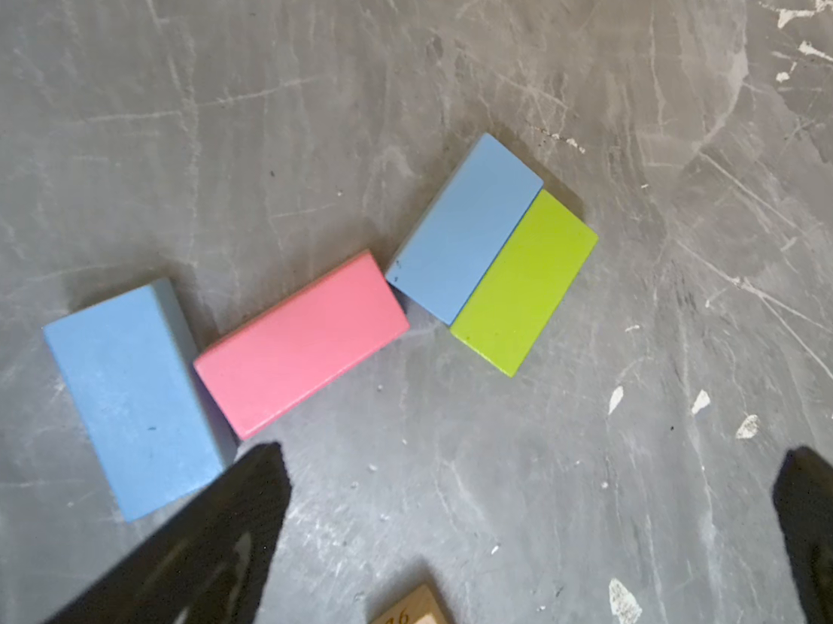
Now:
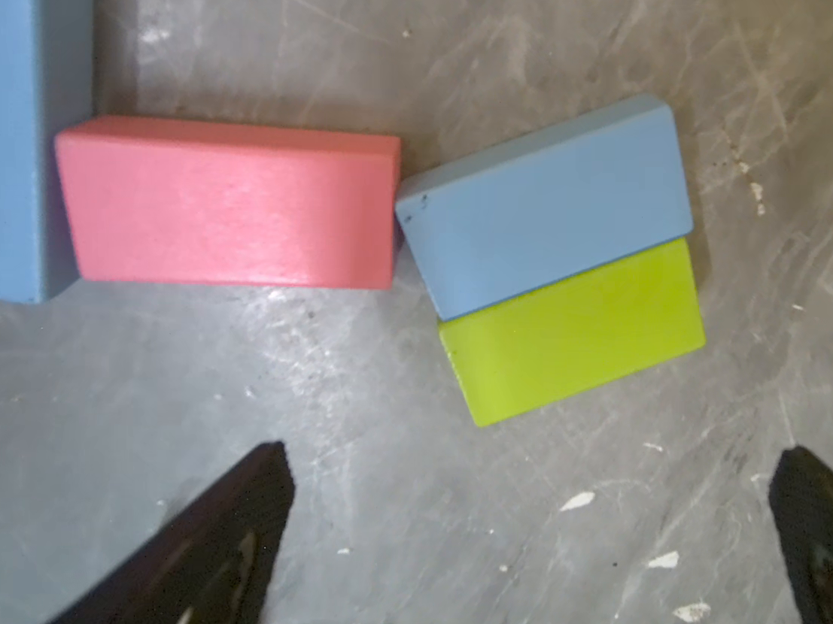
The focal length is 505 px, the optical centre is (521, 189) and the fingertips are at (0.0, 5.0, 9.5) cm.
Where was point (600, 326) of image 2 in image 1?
[535, 267]
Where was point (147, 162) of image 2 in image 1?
[246, 344]
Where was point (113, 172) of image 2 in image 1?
[230, 363]
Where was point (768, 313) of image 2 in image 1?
[631, 200]
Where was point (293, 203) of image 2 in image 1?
[332, 313]
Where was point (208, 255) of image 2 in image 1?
[302, 376]
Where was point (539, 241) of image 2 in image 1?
[470, 243]
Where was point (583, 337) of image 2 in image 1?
[530, 279]
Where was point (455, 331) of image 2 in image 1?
[460, 325]
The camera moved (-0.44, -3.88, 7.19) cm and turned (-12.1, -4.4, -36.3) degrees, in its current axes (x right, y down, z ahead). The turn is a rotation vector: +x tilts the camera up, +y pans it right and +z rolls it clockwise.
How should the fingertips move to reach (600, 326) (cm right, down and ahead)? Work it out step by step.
Match in image 1: (535, 267)
Lens distortion: small
Corrected for the turn = (535, 267) rotated by (12.1, 4.4, 36.3) degrees = (555, 172)
Shift in y = 172 − 326 = -154 px
Pixels from centre = 172 − 189 = -17 px
Depth = (focal length × move down − pixels from centre × move ahead) / shift = (505 × (-3.88) − (-17) × 7.19) / (-154) = (-1959.4 − (-122.23)) / (-154) = -1837.17 / (-154) = 11.9 cm
Right of the camera ≈ 1.9 cm
Down from the camera ≈ 3.0 cm
From the fingertips = (right, down, depth) − fingertips = (1.9, 3.0, 11.9) − (0.0, 5.0, 9.5) = (1.9, -2.0, 2.4) cm
Would closing now pinch that exact spot? no
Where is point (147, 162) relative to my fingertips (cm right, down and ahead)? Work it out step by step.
Match in image 1: (246, 344)
Lens distortion: small
Corrected for the turn = (246, 344) rotated by (12.1, 4.4, 36.3) degrees = (289, 66)
Shift in x = 289 − 147 = 142 px
Pixels from centre = 289 − 521 = -232 px
Depth = (focal length × move right − pixels from centre × move ahead) / shift = (505 × (-0.44) − (-232) × 7.19) / 142 = (-222.2 − (-1668.08)) / 142 = 1445.88 / 142 = 10.2 cm
Right of the camera = (x − centre x) × depth / focal length = (147 − 521) × 10.2 / 505 = -7.6 cm
Down from the camera = (y − centre y) × depth / focal length = (162 − 189) × 10.2 / 505 = -0.5 cm
From the fingertips = (right, down, depth) − fingertips = (-7.6, -0.5, 10.2) − (0.0, 5.0, 9.5) = (-7.6, -5.5, 0.7) cm
Would closing now pinch that exact spot? no
